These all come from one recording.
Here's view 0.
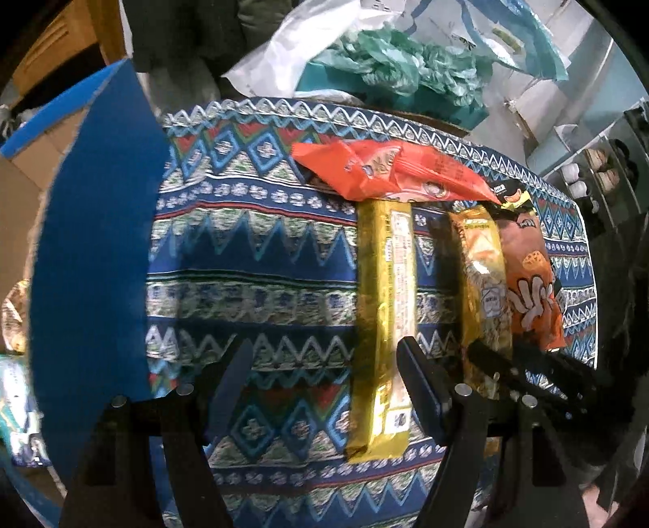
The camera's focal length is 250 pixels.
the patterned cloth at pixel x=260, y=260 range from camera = 16 cm
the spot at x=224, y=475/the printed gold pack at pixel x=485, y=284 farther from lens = The printed gold pack at pixel x=485, y=284
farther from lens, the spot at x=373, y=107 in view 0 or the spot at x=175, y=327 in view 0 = The spot at x=373, y=107 in view 0
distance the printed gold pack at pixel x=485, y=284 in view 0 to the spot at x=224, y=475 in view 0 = 23 cm
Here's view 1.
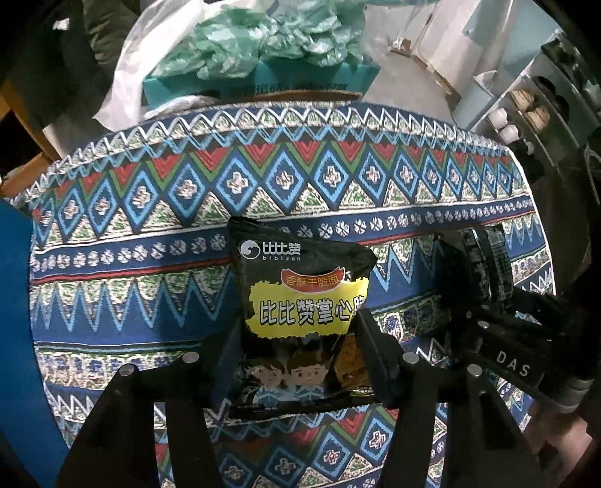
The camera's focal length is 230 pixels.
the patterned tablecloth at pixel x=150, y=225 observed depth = 13 cm
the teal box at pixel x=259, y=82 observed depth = 24 cm
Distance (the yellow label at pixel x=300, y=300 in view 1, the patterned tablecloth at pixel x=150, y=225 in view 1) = 11 cm
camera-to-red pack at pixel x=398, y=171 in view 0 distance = 14 cm
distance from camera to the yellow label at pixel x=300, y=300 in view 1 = 11 cm
